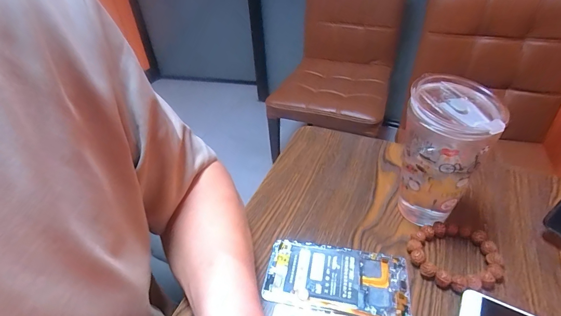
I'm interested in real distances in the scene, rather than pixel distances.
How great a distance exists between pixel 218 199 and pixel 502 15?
0.941 meters

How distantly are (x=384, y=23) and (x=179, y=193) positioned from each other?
128.3 cm

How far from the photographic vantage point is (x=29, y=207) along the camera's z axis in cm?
18.0

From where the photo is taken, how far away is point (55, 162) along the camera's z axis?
0.636 feet

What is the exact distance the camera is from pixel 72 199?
7.97 inches

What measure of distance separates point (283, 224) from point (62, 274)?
24.2cm

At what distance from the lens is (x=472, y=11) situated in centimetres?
92.6

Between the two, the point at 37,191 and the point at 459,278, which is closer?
the point at 37,191

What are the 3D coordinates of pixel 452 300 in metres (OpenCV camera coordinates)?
(0.167, 0.138, 0.315)

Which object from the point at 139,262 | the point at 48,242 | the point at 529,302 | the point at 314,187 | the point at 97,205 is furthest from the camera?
the point at 314,187

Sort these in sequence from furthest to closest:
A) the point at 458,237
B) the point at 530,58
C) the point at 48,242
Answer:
1. the point at 530,58
2. the point at 458,237
3. the point at 48,242

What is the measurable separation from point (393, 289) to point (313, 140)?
262 mm

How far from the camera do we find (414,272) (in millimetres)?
339

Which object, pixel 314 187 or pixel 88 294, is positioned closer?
pixel 88 294

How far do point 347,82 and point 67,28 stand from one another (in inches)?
49.97

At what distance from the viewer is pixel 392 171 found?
457 millimetres

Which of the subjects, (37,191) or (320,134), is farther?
(320,134)

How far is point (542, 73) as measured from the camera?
93.3 centimetres

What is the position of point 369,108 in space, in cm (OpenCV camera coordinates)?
(31.8, -17.7, 116.2)

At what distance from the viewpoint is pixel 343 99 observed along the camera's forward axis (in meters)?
1.279

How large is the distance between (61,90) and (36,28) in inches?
1.37

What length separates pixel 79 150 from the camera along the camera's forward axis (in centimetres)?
20.7

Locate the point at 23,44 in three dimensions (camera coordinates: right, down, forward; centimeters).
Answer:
(-14.1, -6.2, 17.9)
